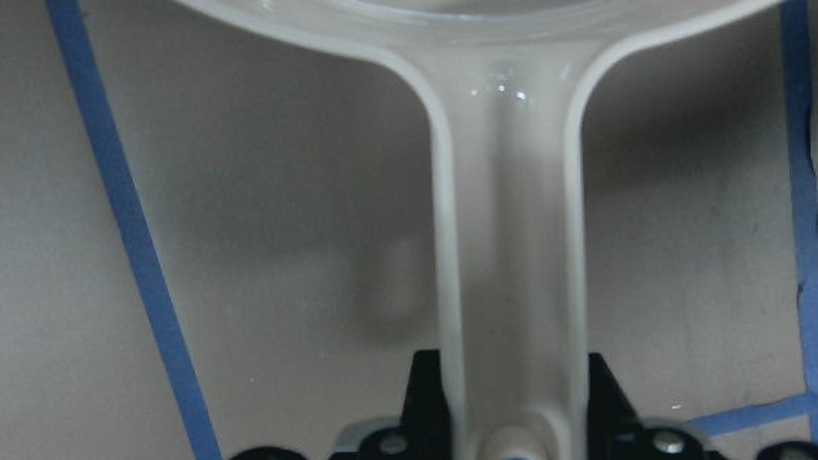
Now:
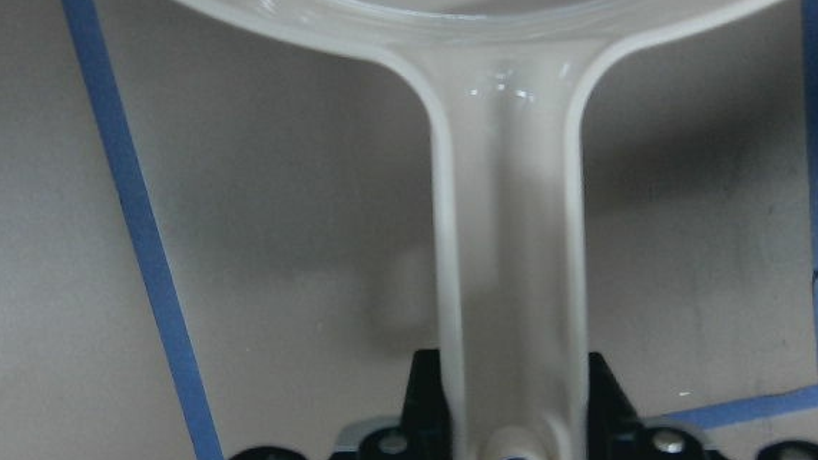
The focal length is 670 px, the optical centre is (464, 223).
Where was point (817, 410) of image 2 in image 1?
[804, 417]
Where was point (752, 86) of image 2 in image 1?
[736, 110]
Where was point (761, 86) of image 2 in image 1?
[744, 110]
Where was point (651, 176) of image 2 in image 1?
[639, 200]
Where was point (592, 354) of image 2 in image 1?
on the gripper
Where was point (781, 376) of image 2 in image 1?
[769, 386]
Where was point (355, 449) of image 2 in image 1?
on the gripper
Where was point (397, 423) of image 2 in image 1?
on the gripper
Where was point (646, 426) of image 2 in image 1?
on the gripper
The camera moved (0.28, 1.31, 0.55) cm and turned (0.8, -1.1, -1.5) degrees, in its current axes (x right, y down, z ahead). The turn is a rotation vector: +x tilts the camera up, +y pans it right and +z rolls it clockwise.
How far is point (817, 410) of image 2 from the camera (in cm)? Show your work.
Match in image 1: (804, 417)
Lens distortion: small
With the camera's turn undone = (804, 417) rotated by (-0.8, 1.1, 1.5) degrees = (816, 438)
Disparity in y = 438 - 410 = 28 px
Pixels from centre = 438 - 223 = 215 px
Depth = (focal length × move down - pixels from centre × move ahead) / disparity = (670 × 1.31 - 215 × 0.55) / 28 = (877.7 - 118.25) / 28 = 759.45 / 28 = 27.1 cm
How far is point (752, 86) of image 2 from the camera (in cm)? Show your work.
Match in image 1: (736, 110)
Lens distortion: small
With the camera's turn undone = (736, 110) rotated by (-0.8, 1.1, 1.5) degrees = (753, 126)
Disparity in y = 126 - 86 = 40 px
Pixels from centre = 126 - 223 = -97 px
Depth = (focal length × move down - pixels from centre × move ahead) / disparity = (670 × 1.31 - (-97) × 0.55) / 40 = (877.7 - (-53.35)) / 40 = 931.05 / 40 = 23.3 cm
